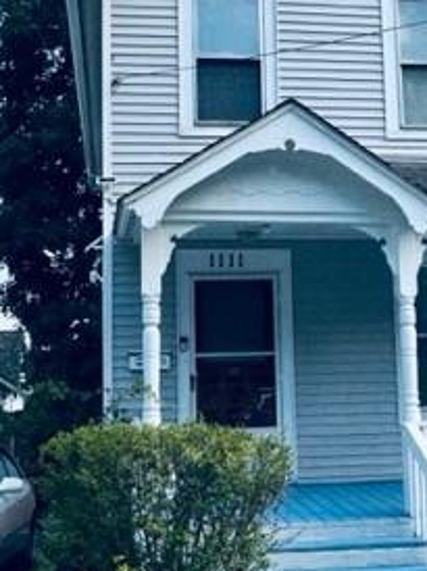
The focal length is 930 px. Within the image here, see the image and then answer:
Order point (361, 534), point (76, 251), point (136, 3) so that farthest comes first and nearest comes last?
point (76, 251) > point (136, 3) > point (361, 534)

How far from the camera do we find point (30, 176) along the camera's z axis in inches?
900

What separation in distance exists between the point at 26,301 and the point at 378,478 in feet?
47.6

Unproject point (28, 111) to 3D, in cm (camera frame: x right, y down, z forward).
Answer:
(-466, -440, 2375)

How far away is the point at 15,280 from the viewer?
23177 mm

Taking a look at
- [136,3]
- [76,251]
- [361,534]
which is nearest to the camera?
[361,534]

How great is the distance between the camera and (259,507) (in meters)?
5.33

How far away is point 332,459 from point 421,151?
3619 mm

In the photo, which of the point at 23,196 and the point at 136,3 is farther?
the point at 23,196

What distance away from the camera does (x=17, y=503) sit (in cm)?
931

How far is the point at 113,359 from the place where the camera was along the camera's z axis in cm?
972

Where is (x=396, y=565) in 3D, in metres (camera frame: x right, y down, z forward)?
(1.50, 2.28, 7.56)

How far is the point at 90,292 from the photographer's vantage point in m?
22.1

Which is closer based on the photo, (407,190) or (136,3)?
(407,190)

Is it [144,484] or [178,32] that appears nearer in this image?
[144,484]

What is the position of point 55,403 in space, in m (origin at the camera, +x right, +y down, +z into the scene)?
(-1.83, 1.37, 11.01)

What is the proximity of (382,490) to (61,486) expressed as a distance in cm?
470

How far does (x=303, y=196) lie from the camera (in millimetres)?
8538

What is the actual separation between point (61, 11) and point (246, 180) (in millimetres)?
16695

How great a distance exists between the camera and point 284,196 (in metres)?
8.50

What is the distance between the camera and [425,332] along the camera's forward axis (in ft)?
33.9

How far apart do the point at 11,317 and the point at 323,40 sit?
1468 cm

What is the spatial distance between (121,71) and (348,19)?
2.71 meters
